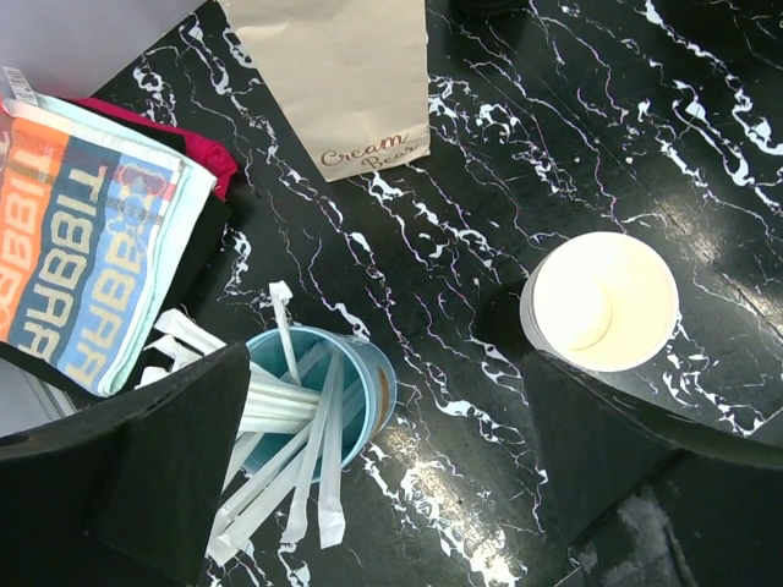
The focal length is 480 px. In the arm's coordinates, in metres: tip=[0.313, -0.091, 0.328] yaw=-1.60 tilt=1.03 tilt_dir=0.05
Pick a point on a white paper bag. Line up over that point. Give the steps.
White paper bag: at (340, 64)
Spot straight below the gripper: (431, 371)
Error right in the picture ≈ -0.051 m
Error up in the picture ≈ 0.200 m
Picture right, in the arm's axes = (cos(yaw), sin(yaw)) = (cos(-1.60), sin(-1.60)) = (-0.029, -1.000)
Picture up, in the arm's axes = (-sin(yaw), cos(yaw)) = (1.000, -0.029)
Move = error right * picture right + error up * picture up = -0.051 * (-0.029, -1.000) + 0.200 * (1.000, -0.029) = (0.201, 0.045) m
Goal = tip + move = (0.313, -0.091) + (0.201, 0.045) = (0.514, -0.046) m
Length of the move = sqrt(0.201^2 + 0.045^2) = 0.206 m
Lined up before the move (within 0.02 m)? 0.206 >= 0.02, so no
